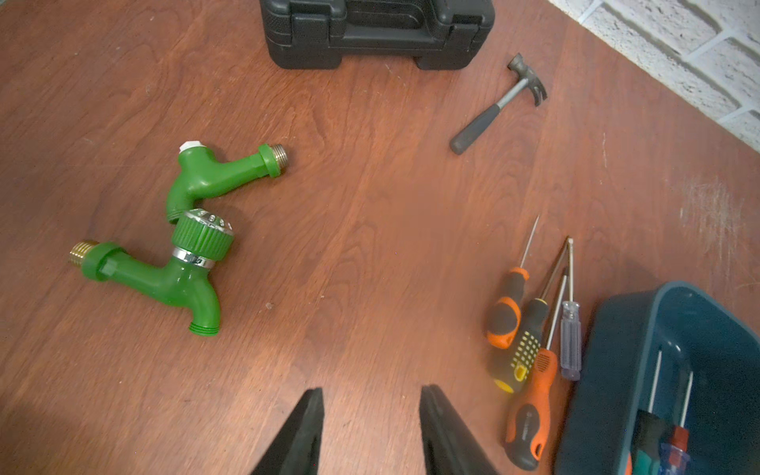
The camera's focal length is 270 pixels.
Question: Gripper fingertips — closer to the orange-and-black screwdriver located at x=505, y=315 or the hammer?
Answer: The hand is nearer to either the orange-and-black screwdriver located at x=505, y=315 or the hammer, and that one is the orange-and-black screwdriver.

Question: how much to move the arm left or right and up or down so it lines up with the green tap located at x=207, y=179
Answer: The end effector points straight at the green tap located at x=207, y=179 after shifting 13.9 cm to the left and 3.1 cm up.

Question: how far ahead of the gripper tips is the black tool case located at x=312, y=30 along its axis
Answer: Counting only the direction the gripper points, the black tool case is ahead of the jaw tips by 23.2 cm.

Question: Right or left: which way to slide the gripper toward the black tool case?
Answer: The side of the gripper that the black tool case is on is the left.

